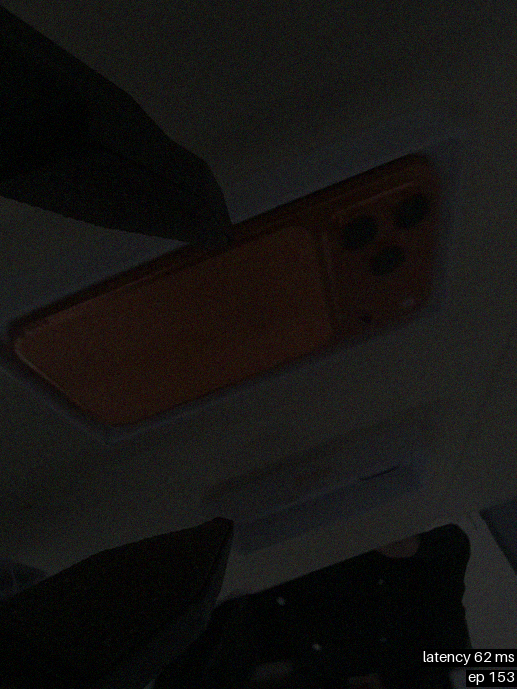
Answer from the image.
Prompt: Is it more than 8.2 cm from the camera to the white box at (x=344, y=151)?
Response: yes

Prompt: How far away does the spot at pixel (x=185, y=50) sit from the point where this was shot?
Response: about 10.9 cm

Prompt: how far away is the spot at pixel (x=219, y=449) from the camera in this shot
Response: about 28.1 cm

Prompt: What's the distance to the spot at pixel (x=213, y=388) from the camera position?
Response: about 19.3 cm

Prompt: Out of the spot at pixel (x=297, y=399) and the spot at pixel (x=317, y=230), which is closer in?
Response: the spot at pixel (x=317, y=230)

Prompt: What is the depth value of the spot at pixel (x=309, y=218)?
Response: about 13.8 cm

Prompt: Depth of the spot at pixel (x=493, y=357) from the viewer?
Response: about 28.4 cm

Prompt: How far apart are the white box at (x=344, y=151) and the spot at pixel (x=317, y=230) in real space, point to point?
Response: about 2.6 cm

